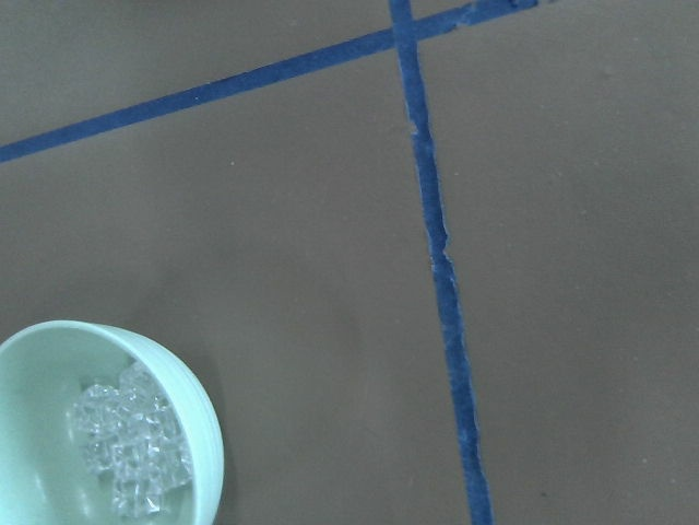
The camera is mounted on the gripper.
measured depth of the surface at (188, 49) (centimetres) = 27
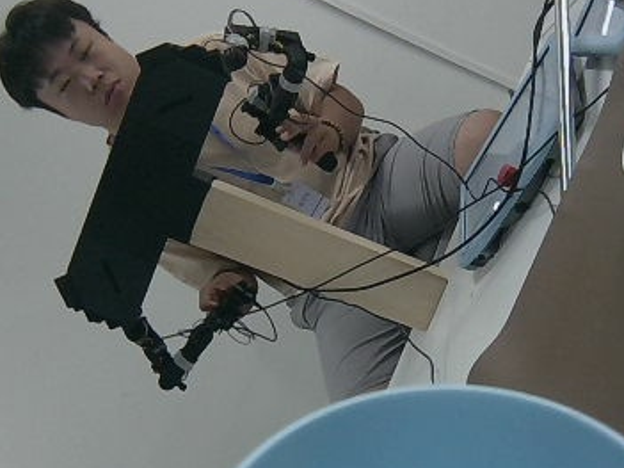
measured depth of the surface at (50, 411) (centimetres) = 261
